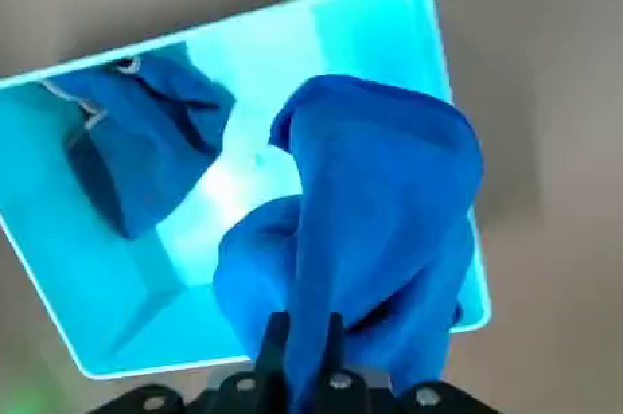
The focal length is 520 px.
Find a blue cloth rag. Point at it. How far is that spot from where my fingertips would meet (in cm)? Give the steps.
Where the fingertips would meet: at (309, 335), depth ≈ 15.6 cm
Blue cloth rag: at (150, 140), depth ≈ 41.3 cm
Ahead = object depth − fingertip depth = 41.3 − 15.6 = 25.7 cm
Right of the fingertips ≈ -14.1 cm
Down from the fingertips ≈ -6.4 cm
Straight-line distance = √(ahead² + right² + down²) = √(25.7² + (-14.1)² + (-6.4)²) = 30.0 cm
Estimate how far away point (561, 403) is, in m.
0.502
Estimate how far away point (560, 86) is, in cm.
39.1
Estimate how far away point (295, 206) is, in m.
0.186
